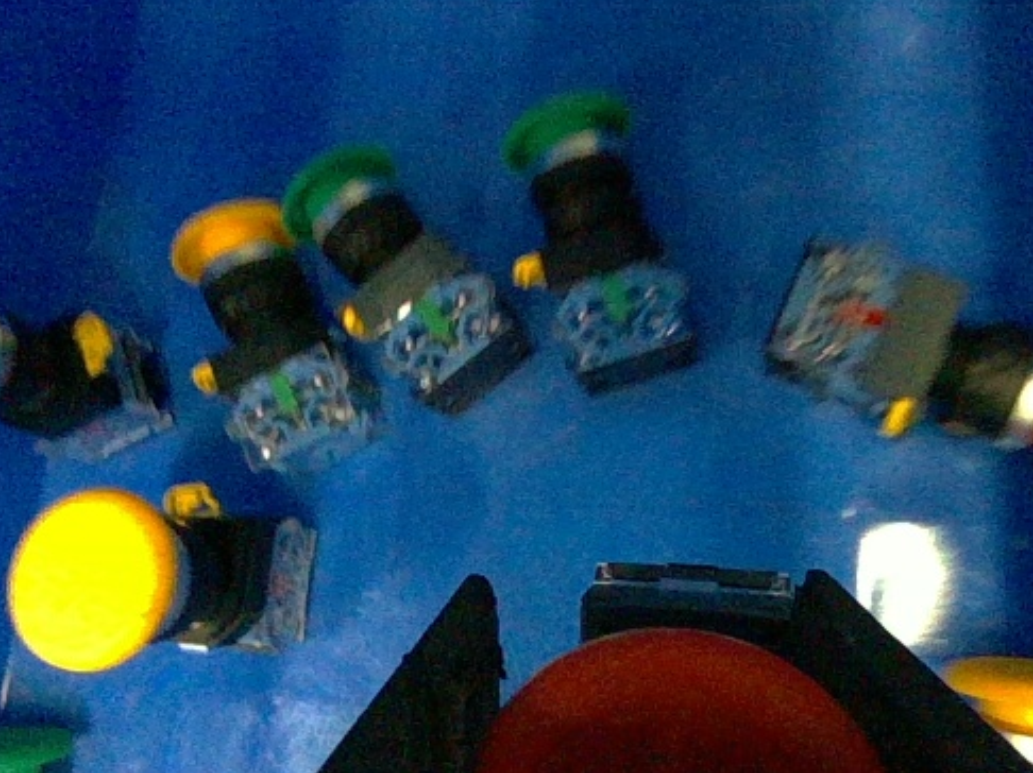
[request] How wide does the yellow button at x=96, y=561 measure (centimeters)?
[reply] Around 3.8 cm across.
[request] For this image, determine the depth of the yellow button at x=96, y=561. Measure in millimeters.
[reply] It's 171 mm away.
